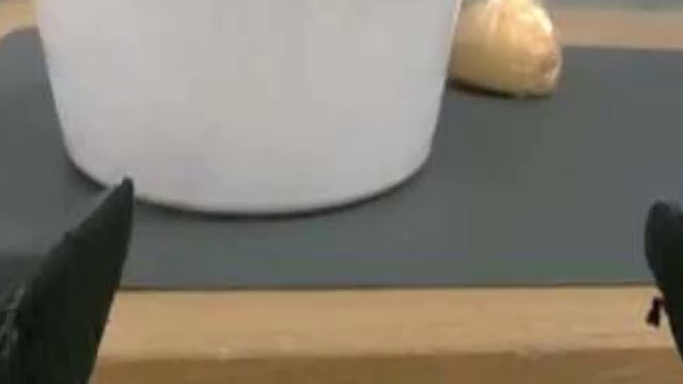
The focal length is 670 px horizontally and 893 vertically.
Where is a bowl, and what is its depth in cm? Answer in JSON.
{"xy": [240, 48], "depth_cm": 27.1}
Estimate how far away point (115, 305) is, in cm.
25.3
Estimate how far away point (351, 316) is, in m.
0.26
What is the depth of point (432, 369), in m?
0.24
